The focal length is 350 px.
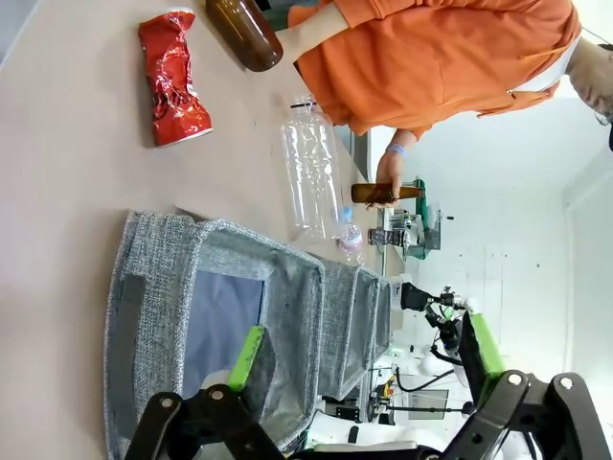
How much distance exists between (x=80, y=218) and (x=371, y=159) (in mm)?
1124

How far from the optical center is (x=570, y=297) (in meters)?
2.765

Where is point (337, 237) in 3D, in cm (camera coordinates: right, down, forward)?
(7.0, 0.5, 78.6)

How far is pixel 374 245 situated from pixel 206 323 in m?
0.932

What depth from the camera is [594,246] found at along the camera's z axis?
98.13 inches

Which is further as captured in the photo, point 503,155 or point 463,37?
point 503,155

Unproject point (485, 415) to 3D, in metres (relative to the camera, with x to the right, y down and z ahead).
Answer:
(0.046, 0.047, 0.073)

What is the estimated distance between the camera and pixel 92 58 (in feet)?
0.689

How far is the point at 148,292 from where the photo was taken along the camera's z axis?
22.8cm

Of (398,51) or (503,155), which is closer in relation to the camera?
(398,51)

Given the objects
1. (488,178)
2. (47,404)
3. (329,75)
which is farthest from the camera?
(488,178)

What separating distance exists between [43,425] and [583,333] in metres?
3.776

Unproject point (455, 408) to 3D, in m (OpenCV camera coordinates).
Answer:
(1.167, 1.362, 2.319)

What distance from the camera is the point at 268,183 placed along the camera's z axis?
0.491m

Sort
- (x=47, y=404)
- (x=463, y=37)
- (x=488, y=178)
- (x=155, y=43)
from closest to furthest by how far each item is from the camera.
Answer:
(x=47, y=404)
(x=155, y=43)
(x=463, y=37)
(x=488, y=178)

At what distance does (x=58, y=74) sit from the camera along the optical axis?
18.5 centimetres

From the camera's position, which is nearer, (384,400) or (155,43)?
(155,43)

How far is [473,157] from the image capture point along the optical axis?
3.010 m

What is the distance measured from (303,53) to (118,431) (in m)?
0.700

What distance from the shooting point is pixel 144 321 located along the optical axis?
0.733ft

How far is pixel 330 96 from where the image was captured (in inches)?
29.10

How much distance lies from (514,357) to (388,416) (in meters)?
1.664

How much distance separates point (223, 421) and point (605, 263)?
3.508 meters
